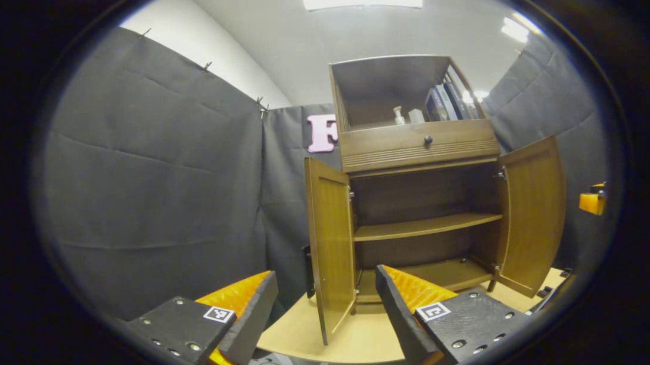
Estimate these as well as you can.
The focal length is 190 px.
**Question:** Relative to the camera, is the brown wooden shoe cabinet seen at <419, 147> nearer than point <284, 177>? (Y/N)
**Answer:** Y

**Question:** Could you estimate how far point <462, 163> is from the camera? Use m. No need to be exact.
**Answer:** 0.55

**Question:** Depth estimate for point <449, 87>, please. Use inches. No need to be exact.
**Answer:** 28

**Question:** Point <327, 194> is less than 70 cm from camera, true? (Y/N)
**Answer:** Y

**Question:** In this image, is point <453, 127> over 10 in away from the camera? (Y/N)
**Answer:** Y

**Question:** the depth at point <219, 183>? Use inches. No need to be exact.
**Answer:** 42

